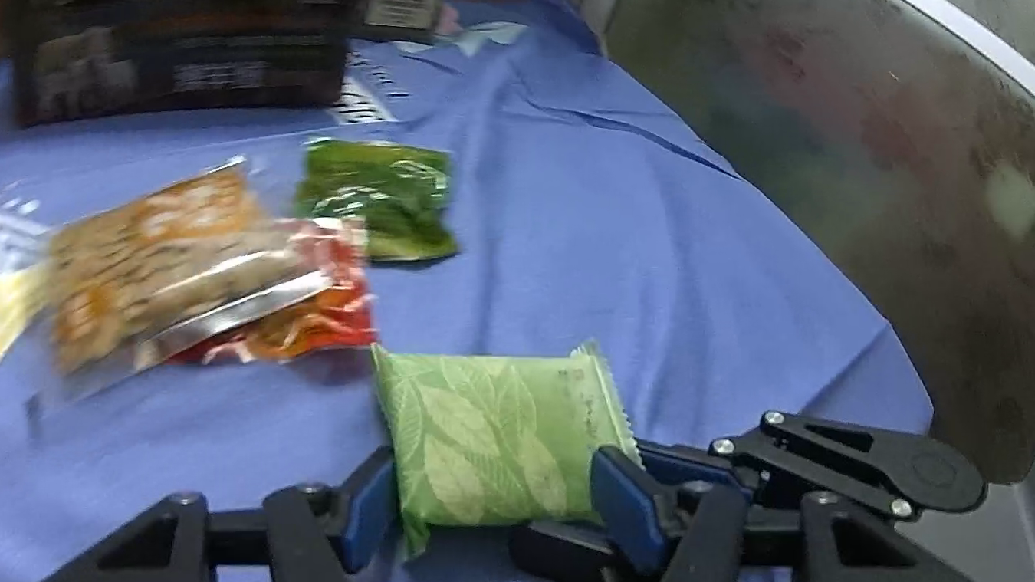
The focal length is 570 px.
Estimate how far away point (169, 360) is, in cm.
15.0
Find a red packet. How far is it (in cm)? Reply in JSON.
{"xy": [315, 306], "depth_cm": 17.4}
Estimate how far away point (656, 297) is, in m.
0.26
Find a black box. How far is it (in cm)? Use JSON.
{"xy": [185, 30], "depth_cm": 23.1}
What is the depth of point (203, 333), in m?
0.14
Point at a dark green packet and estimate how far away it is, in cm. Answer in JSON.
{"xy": [378, 206], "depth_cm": 22.6}
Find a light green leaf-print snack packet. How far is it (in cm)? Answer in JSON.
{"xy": [500, 437], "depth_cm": 14.4}
